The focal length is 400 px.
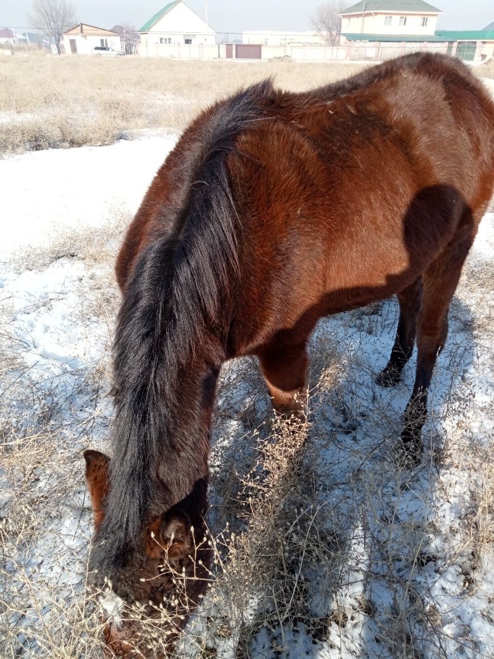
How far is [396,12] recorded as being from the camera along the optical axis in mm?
57281

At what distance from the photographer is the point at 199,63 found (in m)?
26.0

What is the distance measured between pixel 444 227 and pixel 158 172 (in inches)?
67.5

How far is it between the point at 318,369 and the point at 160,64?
26.8 m

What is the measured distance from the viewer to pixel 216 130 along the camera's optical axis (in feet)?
6.11

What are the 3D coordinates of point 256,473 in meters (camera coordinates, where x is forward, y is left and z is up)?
(2.46, -0.06, -0.90)

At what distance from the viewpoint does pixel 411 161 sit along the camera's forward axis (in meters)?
2.23

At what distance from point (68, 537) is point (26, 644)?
19.0 inches

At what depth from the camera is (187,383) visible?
1554 millimetres

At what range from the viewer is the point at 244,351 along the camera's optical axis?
6.58 ft

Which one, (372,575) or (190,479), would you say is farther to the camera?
(372,575)

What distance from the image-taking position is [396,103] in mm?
2301

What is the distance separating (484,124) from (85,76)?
19.0 meters

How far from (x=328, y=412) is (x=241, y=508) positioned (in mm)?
1087

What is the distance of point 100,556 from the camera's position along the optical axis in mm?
1272

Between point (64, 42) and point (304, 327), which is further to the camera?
point (64, 42)

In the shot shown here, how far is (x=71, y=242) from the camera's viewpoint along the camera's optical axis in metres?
5.15

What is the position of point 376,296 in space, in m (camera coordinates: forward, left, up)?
(2.38, -0.78, 0.20)

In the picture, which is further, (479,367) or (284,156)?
(479,367)

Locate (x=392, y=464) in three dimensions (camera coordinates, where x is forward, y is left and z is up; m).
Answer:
(2.45, -0.90, -0.83)

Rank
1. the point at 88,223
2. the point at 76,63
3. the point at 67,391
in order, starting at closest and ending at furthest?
the point at 67,391 < the point at 88,223 < the point at 76,63

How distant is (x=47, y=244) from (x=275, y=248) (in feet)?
14.4

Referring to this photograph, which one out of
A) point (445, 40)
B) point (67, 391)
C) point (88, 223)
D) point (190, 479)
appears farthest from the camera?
point (445, 40)
